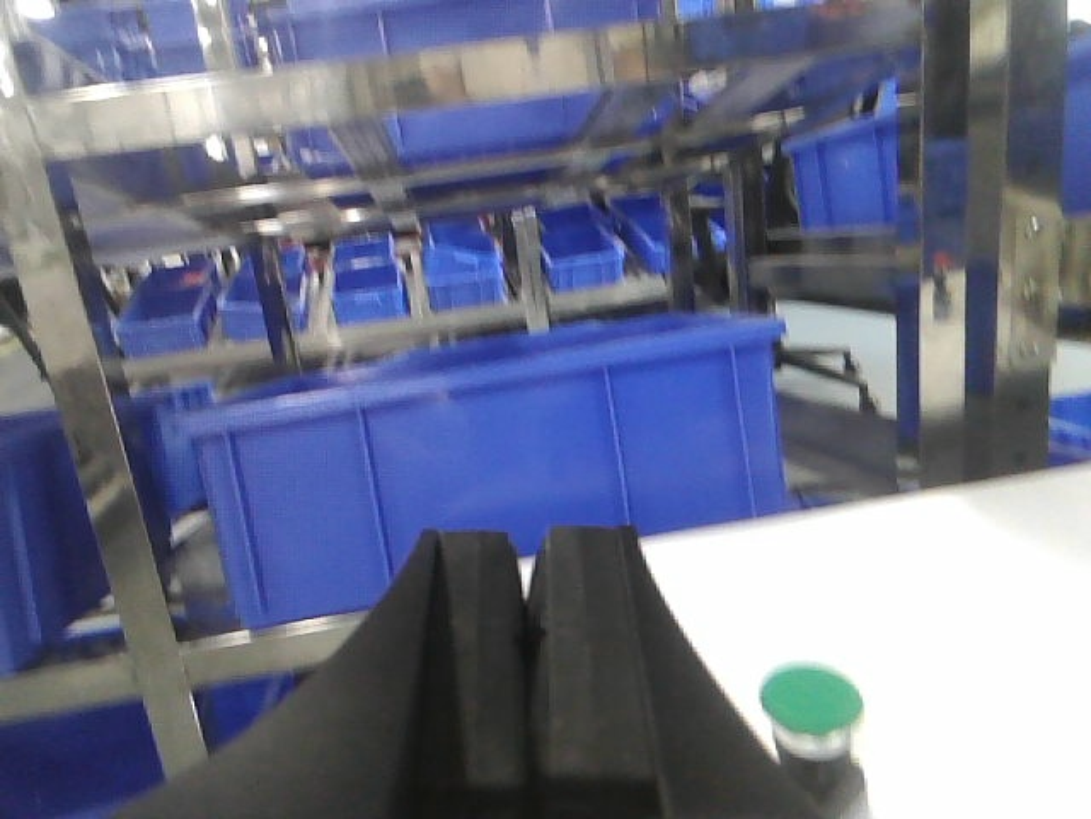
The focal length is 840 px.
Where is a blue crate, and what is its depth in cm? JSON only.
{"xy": [496, 463], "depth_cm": 64.3}
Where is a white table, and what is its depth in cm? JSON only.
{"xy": [955, 598], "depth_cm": 48.1}
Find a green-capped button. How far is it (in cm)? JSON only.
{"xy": [813, 703], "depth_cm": 29.5}
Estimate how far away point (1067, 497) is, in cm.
57.3
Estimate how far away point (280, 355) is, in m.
1.385
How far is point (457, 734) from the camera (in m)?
0.080
